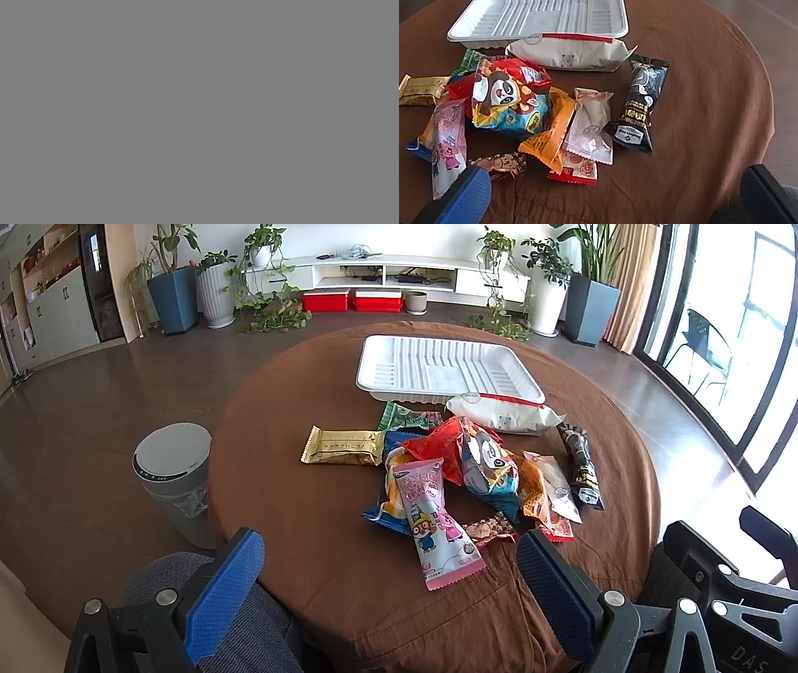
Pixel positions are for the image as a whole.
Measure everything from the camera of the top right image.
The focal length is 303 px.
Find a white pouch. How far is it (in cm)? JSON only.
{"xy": [572, 54], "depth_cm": 37.2}
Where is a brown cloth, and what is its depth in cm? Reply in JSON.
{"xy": [712, 83], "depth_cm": 39.0}
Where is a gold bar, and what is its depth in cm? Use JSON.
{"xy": [418, 90], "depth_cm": 32.6}
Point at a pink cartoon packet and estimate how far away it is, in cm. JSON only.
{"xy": [447, 138], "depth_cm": 21.2}
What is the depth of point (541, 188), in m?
0.267
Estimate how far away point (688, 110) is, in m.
0.350
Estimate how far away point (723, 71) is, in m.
0.411
